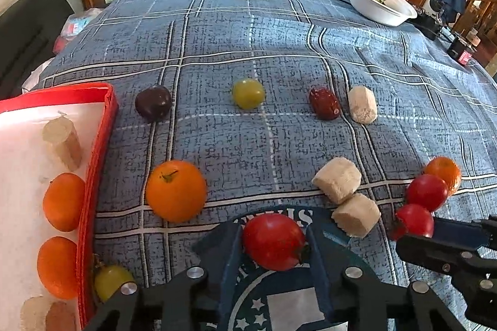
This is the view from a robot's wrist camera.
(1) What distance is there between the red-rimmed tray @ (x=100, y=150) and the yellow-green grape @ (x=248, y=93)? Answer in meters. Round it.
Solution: I'd say 0.11 meters.
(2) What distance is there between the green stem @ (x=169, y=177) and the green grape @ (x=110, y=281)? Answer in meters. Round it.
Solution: I'd say 0.07 meters.
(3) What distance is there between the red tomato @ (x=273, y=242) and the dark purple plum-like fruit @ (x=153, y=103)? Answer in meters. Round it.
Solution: I'd say 0.13 meters.
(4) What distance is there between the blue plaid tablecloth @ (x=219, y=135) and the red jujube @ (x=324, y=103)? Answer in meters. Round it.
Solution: I'd say 0.08 meters.
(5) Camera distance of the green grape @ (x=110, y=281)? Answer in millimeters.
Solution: It's about 85 millimeters away.
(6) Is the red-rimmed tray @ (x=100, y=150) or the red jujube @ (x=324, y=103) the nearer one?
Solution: That's the red-rimmed tray.
